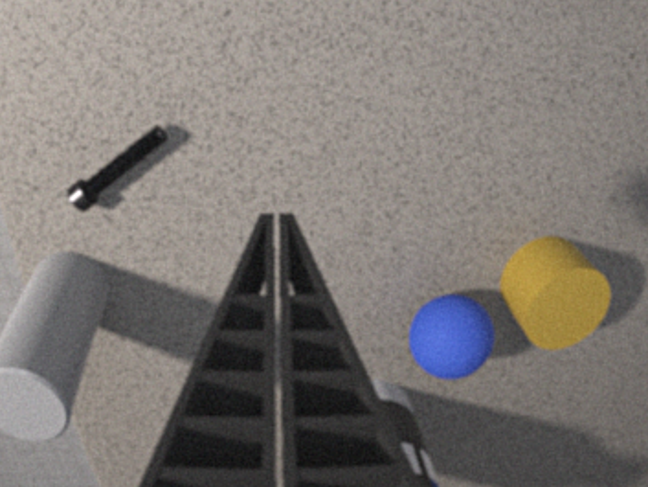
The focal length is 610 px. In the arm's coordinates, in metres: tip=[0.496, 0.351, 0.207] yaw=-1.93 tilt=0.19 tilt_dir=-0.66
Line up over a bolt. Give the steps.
Bolt: at (114, 169)
Where the gripper would land: (258, 93)
Offset right in the picture: about -0.058 m
Offset up in the picture: about -0.027 m
Picture right, in the arm's axes = (cos(yaw), sin(yaw)) = (cos(-1.93), sin(-1.93)) = (-0.352, -0.936)
Picture up, in the arm's axes = (-sin(yaw), cos(yaw)) = (0.936, -0.352)
Move = offset right * picture right + offset up * picture up = -0.058 * (-0.352, -0.936) + (-0.027) * (0.936, -0.352) = (-0.005, 0.064) m
Goal = tip + move = (0.496, 0.351) + (-0.005, 0.064) = (0.491, 0.415) m
Length of the move = sqrt((-0.005)^2 + 0.064^2) = 0.064 m
Lined up to begin with (within 0.02 m)? 0.064 >= 0.02, so no
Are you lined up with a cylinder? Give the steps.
Cylinder: at (44, 350)
Where the gripper would land: (258, 93)
Offset right in the picture: about -0.078 m
Offset up in the picture: about -0.071 m
Picture right, in the arm's axes = (cos(yaw), sin(yaw)) = (cos(-1.93), sin(-1.93)) = (-0.352, -0.936)
Picture up, in the arm's axes = (-sin(yaw), cos(yaw)) = (0.936, -0.352)
Move = offset right * picture right + offset up * picture up = -0.078 * (-0.352, -0.936) + (-0.071) * (0.936, -0.352) = (-0.039, 0.098) m
Goal = tip + move = (0.496, 0.351) + (-0.039, 0.098) = (0.457, 0.449) m
Length of the move = sqrt((-0.039)^2 + 0.098^2) = 0.105 m
Lined up (within 0.02 m)? 0.105 >= 0.02, so no
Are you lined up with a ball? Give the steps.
Ball: at (450, 337)
Where the gripper would land: (258, 93)
Offset right in the picture: about 0.080 m
Offset up in the picture: about -0.098 m
Picture right, in the arm's axes = (cos(yaw), sin(yaw)) = (cos(-1.93), sin(-1.93)) = (-0.352, -0.936)
Picture up, in the arm's axes = (-sin(yaw), cos(yaw)) = (0.936, -0.352)
Move = offset right * picture right + offset up * picture up = 0.080 * (-0.352, -0.936) + (-0.098) * (0.936, -0.352) = (-0.120, -0.040) m
Goal = tip + move = (0.496, 0.351) + (-0.120, -0.040) = (0.376, 0.311) m
Length of the move = sqrt((-0.120)^2 + (-0.040)^2) = 0.126 m
Lined up (within 0.02 m)? 0.126 >= 0.02, so no
